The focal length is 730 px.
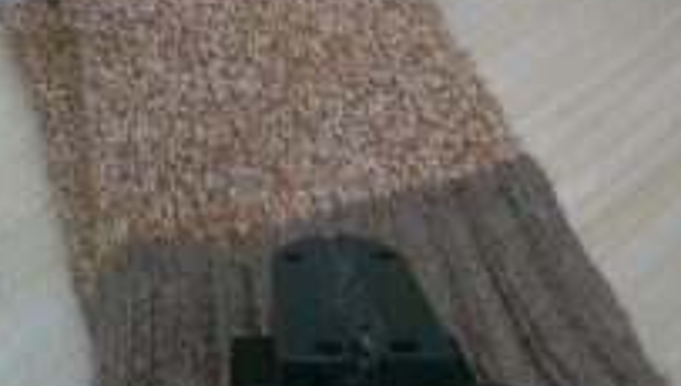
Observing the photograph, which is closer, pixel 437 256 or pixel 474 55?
pixel 437 256

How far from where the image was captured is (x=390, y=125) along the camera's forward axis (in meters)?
0.166

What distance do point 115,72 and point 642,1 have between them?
5.93 inches

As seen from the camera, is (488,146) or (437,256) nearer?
(437,256)

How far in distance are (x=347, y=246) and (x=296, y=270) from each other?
0.012 m

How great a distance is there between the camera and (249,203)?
5.75 inches

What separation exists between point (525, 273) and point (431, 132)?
4.4cm

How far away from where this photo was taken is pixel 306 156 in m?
0.158

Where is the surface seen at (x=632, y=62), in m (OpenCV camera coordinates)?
(0.078, -0.035, 0.207)

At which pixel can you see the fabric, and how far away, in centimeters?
(330, 149), 16.0 centimeters

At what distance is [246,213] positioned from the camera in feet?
0.473

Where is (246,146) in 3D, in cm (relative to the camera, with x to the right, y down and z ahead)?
(-2.0, -1.0, 15.6)

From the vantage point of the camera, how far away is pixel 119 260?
0.131m

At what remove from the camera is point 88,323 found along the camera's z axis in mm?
142

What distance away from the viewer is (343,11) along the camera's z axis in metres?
0.182

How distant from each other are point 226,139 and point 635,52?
0.120 m

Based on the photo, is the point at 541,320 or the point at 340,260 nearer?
the point at 340,260

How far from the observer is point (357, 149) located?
0.161 meters

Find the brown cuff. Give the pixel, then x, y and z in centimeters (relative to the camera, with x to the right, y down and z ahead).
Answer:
[501,280], at (2.9, 1.6, 13.5)
